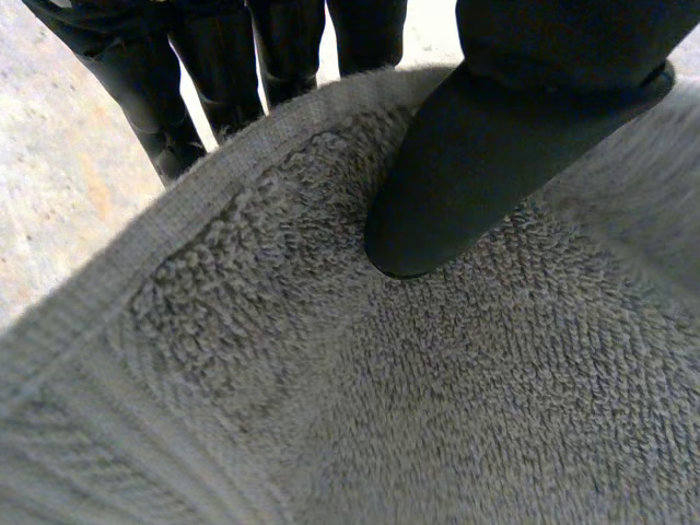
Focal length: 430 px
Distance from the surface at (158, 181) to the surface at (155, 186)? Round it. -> ~0.01m
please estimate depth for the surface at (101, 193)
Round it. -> ~0.66m
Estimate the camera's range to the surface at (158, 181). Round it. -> ~0.68m
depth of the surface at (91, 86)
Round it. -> ~0.68m
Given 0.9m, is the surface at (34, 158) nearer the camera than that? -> yes
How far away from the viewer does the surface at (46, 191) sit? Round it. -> ~0.64m
